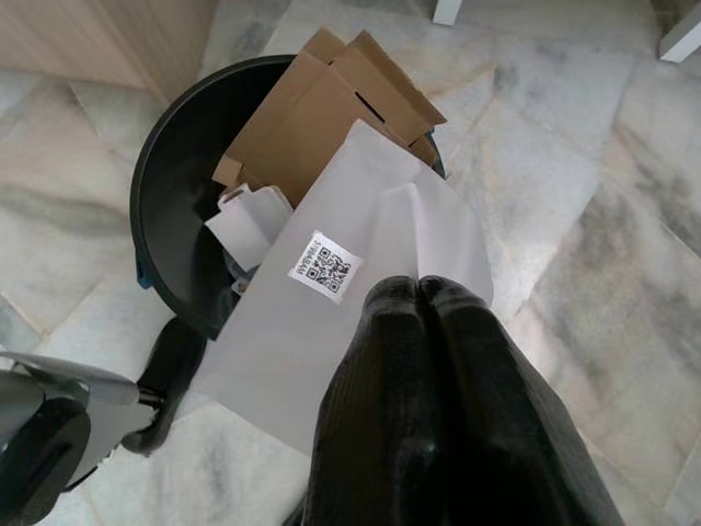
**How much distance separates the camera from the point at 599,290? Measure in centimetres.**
69.7cm

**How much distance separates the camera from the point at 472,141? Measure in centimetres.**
73.0cm

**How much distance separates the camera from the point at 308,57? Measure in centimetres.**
37.1cm

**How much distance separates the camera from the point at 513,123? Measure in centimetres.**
73.8cm

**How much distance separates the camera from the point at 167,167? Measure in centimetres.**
42.8cm

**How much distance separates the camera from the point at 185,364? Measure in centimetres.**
60.3cm

